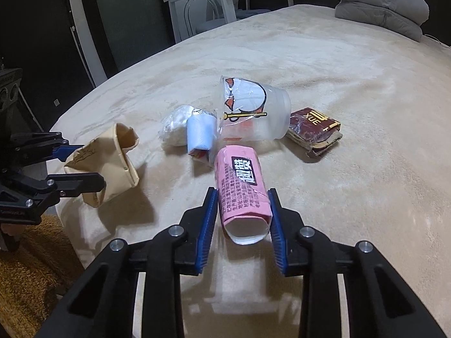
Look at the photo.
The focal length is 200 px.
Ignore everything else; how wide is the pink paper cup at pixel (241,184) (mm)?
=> 27 mm or so.
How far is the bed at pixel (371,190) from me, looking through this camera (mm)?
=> Close to 157 mm.
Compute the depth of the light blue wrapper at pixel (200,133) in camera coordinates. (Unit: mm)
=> Its depth is about 182 mm.
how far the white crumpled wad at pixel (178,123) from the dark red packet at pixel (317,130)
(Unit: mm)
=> Just about 147 mm.
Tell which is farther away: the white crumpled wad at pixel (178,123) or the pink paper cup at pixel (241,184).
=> I think the white crumpled wad.
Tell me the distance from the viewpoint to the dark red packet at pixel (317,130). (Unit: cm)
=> The depth is 20.1 cm.
